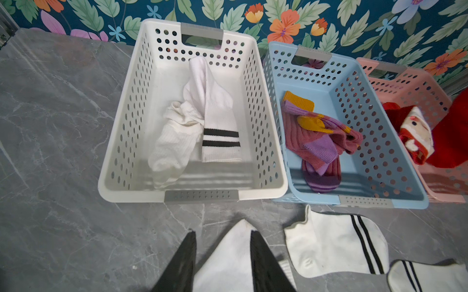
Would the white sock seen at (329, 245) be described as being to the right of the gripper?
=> yes
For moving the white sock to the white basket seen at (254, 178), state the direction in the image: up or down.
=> up
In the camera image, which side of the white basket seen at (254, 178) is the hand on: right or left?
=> left
